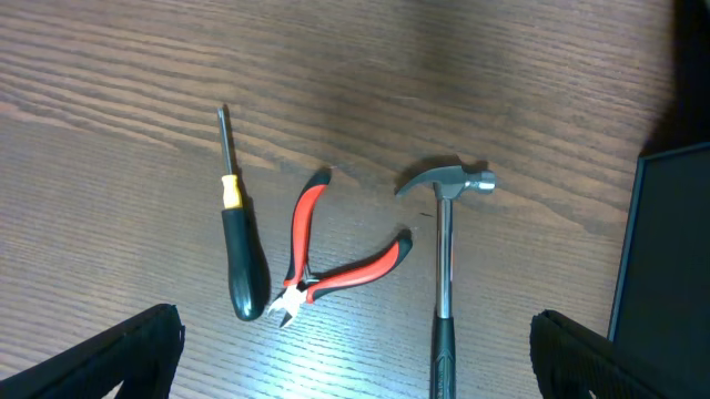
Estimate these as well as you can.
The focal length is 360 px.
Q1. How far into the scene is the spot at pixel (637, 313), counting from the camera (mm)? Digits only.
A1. 229

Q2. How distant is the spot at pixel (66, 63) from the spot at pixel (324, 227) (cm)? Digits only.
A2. 23.1

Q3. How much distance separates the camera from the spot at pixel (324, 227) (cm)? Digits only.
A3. 25.7

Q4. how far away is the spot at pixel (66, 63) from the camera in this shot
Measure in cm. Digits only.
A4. 26.8

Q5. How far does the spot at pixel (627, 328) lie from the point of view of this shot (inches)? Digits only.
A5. 9.3

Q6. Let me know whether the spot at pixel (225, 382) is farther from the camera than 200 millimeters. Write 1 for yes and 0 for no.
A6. 1

